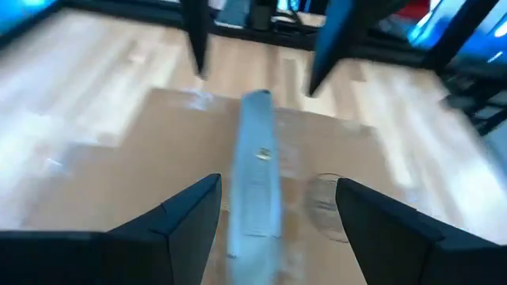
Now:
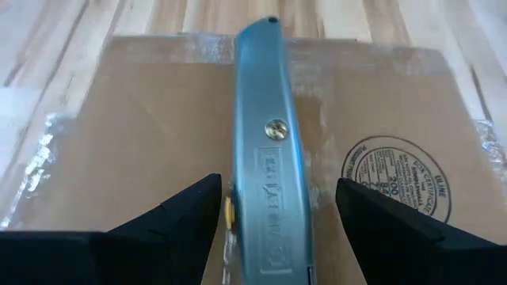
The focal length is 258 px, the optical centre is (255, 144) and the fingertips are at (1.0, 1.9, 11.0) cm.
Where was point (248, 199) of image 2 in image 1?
[240, 194]
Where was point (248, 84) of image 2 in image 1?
[250, 125]
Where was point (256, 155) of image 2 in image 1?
[248, 167]
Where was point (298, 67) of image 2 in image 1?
[280, 124]
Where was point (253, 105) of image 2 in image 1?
[252, 139]
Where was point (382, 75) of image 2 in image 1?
[336, 136]
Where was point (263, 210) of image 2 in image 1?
[250, 200]
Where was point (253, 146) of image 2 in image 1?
[247, 162]
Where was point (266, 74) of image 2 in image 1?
[262, 121]
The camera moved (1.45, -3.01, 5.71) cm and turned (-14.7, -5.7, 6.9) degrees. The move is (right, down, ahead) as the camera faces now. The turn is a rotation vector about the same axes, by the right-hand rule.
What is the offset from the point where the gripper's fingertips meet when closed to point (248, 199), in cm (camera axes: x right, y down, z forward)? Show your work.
Same point in image 1: (240, 194)
Lens distortion: small
With the camera's turn undone = (240, 194) rotated by (14.7, 5.7, -6.9) degrees = (268, 127)
Disparity in y = 127 - 199 = -72 px
Pixels from centre = 127 - 144 = -17 px
Depth = (focal length * move down - pixels from centre * move ahead) / disparity = (258 * (-3.01) - (-17) * 5.71) / (-72) = (-776.58 - (-97.07)) / (-72) = -679.51 / (-72) = 9.4 cm
Right of the camera = (x - centre x) * depth / focal length = (248 - 255) * 9.4 / 258 = -0.3 cm
Down from the camera = (y - centre y) * depth / focal length = (199 - 144) * 9.4 / 258 = 2.0 cm
Offset = (right, down, depth) - fingertips = (-0.3, 2.0, 9.4) - (1.0, 1.9, 11.0) = (-1.3, 0.1, -1.6) cm
Between the fingers? yes
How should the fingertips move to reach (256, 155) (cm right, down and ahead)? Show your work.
Same point in image 1: (248, 167)
Lens distortion: small
With the camera's turn undone = (248, 167) rotated by (14.7, 5.7, -6.9) degrees = (273, 100)
Disparity in y = 100 - 155 = -55 px
Pixels from centre = 100 - 144 = -44 px
Depth = (focal length * move down - pixels from centre * move ahead) / disparity = (258 * (-3.01) - (-44) * 5.71) / (-55) = (-776.58 - (-251.24)) / (-55) = -525.34 / (-55) = 9.6 cm
Right of the camera = (x - centre x) * depth / focal length = (256 - 255) * 9.6 / 258 = 0.0 cm
Down from the camera = (y - centre y) * depth / focal length = (155 - 144) * 9.6 / 258 = 0.4 cm
Offset = (right, down, depth) - fingertips = (0.0, 0.4, 9.6) - (1.0, 1.9, 11.0) = (-1.0, -1.5, -1.4) cm
Between the fingers? no
